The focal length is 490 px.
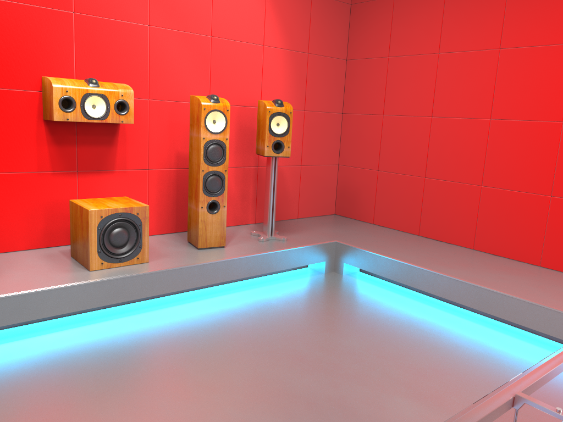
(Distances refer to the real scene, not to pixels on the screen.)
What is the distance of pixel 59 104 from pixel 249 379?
1.93 meters

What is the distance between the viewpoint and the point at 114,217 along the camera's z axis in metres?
2.82

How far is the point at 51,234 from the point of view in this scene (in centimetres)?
320

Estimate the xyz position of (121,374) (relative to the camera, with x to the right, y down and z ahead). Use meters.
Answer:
(-0.72, 0.74, 2.19)

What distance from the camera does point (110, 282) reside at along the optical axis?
2691mm

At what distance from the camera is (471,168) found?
12.3 feet

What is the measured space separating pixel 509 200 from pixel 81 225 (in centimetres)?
292

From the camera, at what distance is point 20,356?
2.30 meters

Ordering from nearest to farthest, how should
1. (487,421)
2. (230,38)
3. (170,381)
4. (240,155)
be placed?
1. (487,421)
2. (170,381)
3. (230,38)
4. (240,155)

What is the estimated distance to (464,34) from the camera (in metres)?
3.71

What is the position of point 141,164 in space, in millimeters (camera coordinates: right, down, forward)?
(-1009, -339, 3514)

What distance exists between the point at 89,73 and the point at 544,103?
304 cm

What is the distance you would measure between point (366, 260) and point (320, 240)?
41 centimetres

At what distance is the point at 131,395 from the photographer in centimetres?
203

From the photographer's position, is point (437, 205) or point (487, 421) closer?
point (487, 421)

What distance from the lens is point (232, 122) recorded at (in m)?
3.94

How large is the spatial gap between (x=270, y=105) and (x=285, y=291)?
1.34 m

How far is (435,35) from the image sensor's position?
12.8 ft

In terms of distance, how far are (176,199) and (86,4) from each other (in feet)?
4.75

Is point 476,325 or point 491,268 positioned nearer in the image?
point 476,325

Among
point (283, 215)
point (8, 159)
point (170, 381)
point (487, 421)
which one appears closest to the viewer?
point (487, 421)

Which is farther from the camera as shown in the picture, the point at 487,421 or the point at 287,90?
the point at 287,90

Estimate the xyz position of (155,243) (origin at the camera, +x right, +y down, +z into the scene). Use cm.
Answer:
(-89, 23, 347)
